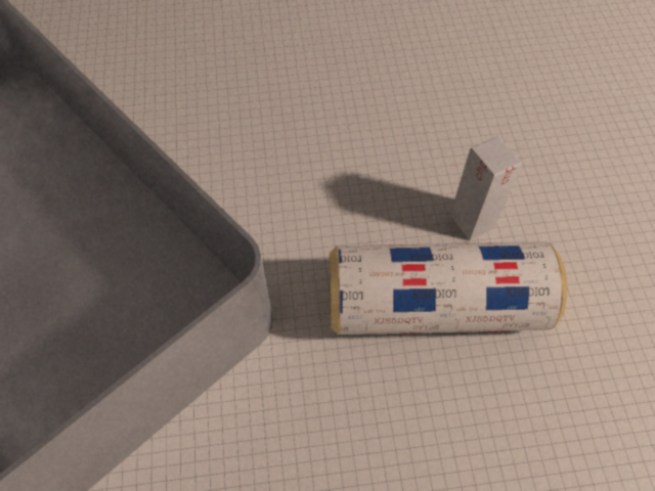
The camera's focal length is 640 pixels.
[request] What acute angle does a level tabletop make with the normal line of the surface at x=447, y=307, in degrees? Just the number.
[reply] 39
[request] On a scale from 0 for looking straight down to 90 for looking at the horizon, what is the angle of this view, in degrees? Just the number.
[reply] 30
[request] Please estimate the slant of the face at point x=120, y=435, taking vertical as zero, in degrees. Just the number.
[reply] 0
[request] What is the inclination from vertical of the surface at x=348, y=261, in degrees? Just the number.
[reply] 78
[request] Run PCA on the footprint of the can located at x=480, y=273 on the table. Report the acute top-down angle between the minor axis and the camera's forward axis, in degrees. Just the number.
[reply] 1
